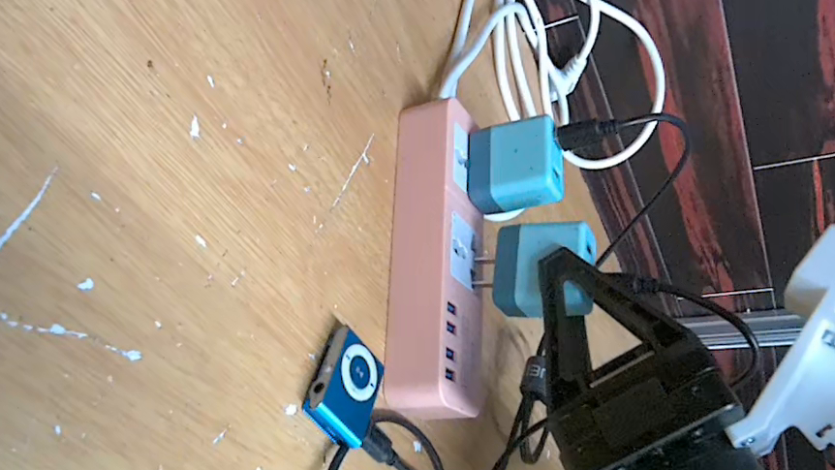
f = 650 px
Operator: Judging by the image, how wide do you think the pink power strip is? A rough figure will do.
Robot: Something like 44 mm.
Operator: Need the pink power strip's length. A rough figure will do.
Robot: Around 154 mm, longest side.
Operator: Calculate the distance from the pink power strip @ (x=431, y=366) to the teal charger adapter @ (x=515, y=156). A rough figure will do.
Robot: I'd say 110 mm.
